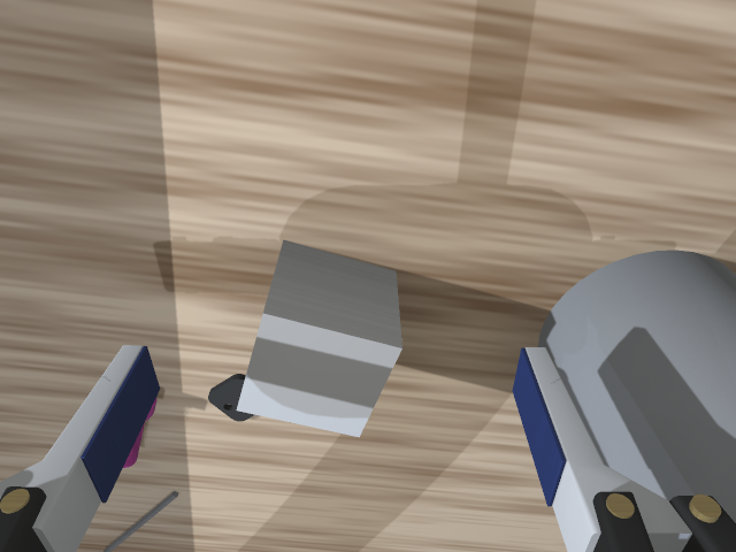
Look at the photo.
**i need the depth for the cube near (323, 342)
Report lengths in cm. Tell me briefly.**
The cube near (323, 342) sits 14.8 centimetres from the camera.

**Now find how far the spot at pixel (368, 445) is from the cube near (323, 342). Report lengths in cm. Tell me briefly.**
The distance of the cube near (323, 342) from the spot at pixel (368, 445) is about 10.6 centimetres.

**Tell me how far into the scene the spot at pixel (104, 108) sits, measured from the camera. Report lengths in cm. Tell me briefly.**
The spot at pixel (104, 108) sits 15.2 centimetres from the camera.

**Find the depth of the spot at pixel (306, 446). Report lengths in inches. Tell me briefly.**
The distance between the lens and the spot at pixel (306, 446) is 9.3 inches.

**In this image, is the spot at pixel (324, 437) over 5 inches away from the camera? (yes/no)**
yes

